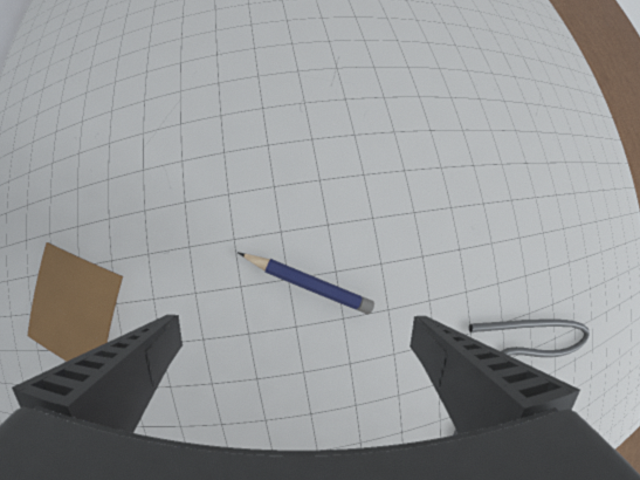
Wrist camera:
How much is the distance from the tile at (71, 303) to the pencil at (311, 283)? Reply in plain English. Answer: distance from the tile at (71, 303) to the pencil at (311, 283) is roughly 18.9 centimetres
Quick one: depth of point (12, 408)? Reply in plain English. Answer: The depth of point (12, 408) is 16.6 centimetres.
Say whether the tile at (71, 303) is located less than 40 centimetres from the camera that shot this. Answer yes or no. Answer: yes
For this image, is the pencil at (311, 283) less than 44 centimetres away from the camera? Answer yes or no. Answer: yes
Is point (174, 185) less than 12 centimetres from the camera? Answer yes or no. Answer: no
